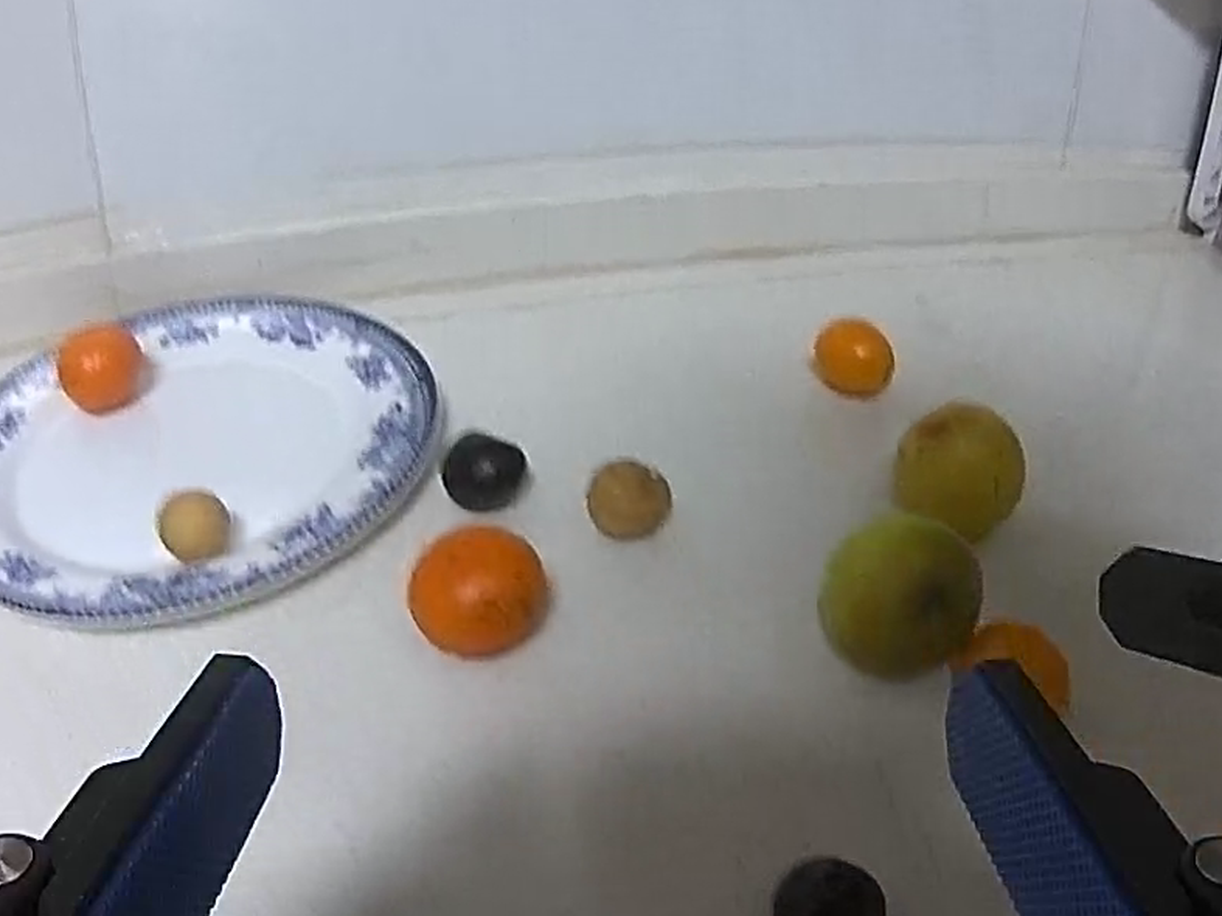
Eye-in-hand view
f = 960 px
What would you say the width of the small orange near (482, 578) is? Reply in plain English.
About 4.1 centimeters across.
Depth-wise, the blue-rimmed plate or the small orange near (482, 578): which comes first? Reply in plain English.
I'd say the small orange.
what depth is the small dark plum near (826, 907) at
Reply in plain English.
It's about 19.4 centimeters away.
